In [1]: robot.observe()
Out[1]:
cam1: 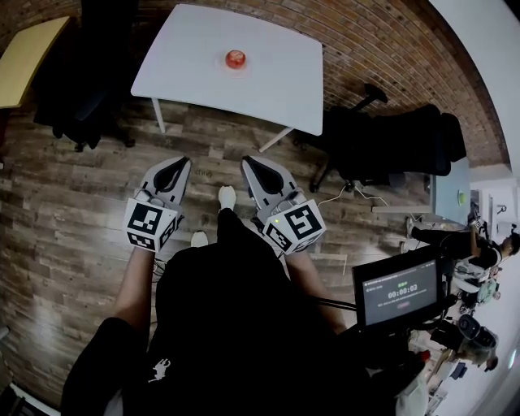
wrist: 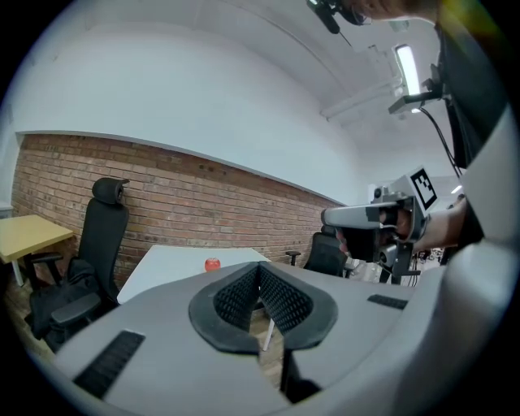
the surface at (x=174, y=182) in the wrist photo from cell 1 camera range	75.1 centimetres
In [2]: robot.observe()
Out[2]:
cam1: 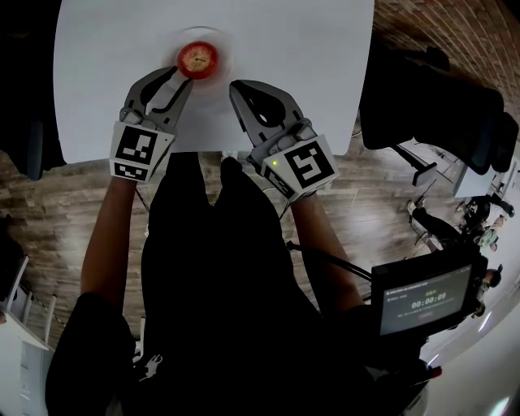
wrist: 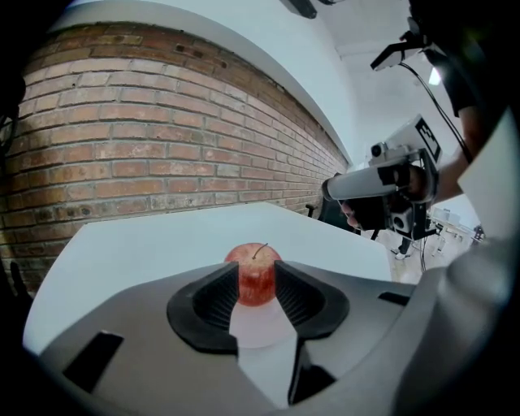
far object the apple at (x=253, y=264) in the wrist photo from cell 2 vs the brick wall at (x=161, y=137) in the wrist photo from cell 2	the brick wall
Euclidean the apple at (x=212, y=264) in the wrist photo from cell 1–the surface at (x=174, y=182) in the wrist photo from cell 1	61.9 centimetres
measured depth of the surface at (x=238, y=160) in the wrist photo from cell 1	86.9 centimetres
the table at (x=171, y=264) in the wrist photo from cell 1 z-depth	51.5 centimetres
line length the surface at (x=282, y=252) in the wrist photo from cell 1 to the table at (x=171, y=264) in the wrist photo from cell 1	107.5 centimetres
